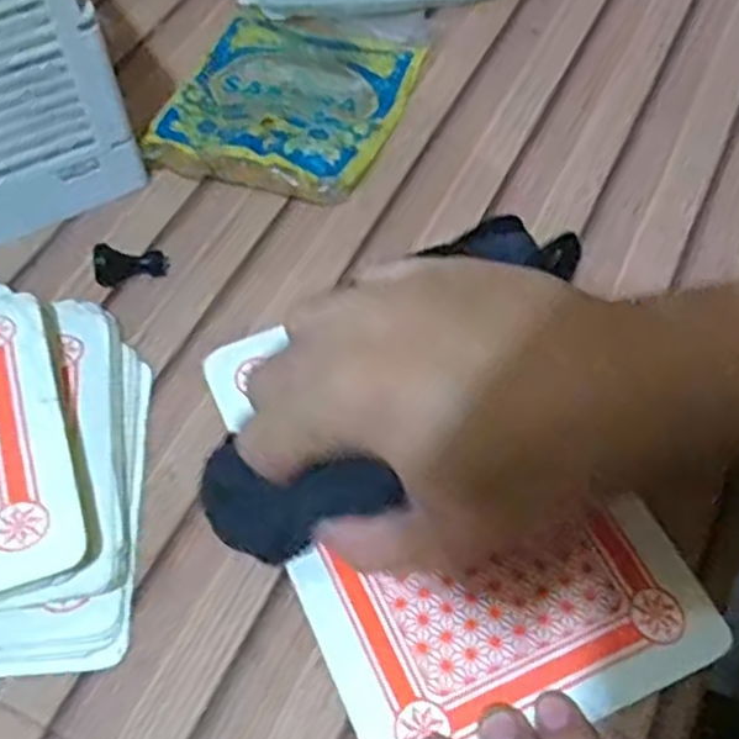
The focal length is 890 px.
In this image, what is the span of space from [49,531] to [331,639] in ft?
0.328

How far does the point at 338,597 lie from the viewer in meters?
0.300

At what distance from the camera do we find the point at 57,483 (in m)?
0.306

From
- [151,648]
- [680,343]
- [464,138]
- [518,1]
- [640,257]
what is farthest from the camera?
[518,1]

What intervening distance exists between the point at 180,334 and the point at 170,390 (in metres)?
0.028

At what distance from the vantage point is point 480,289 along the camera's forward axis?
0.898 ft

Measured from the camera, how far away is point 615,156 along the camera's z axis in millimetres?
421

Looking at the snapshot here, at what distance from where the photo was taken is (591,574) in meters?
0.300

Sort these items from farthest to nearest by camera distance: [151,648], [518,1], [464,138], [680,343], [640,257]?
[518,1] > [464,138] > [640,257] > [151,648] > [680,343]

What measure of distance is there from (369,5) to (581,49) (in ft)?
0.372

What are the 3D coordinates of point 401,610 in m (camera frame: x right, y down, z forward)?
(0.011, 0.080, 0.296)

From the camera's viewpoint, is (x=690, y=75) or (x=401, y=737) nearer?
(x=401, y=737)

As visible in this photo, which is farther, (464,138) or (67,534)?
(464,138)

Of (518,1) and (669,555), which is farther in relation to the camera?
(518,1)

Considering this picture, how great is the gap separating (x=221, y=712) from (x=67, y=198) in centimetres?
23.5

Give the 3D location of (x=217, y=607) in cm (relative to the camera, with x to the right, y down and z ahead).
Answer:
(-5.1, 8.1, 30.1)

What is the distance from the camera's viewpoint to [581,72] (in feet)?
1.504

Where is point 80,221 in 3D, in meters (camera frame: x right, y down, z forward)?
(-0.131, -0.067, 0.408)

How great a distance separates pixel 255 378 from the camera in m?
0.294

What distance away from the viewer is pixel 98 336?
362mm

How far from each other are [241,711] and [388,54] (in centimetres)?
32.3

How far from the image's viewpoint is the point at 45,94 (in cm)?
36.1

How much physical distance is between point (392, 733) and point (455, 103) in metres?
0.299
